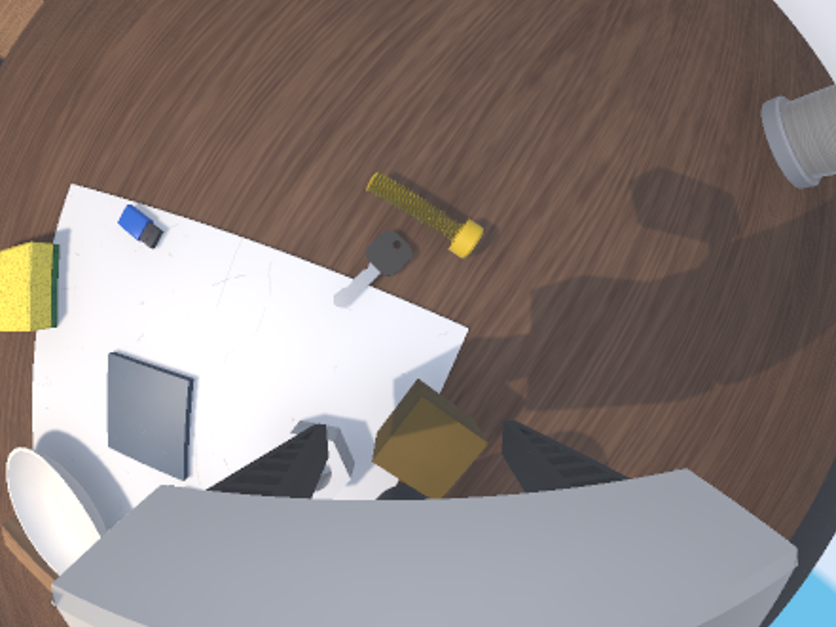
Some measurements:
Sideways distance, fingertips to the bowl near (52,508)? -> Left by 33.0 cm
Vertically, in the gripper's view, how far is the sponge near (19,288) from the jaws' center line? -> Up by 8.3 cm
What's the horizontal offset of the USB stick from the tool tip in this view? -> Left by 15.8 cm
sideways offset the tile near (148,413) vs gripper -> Left by 16.2 cm
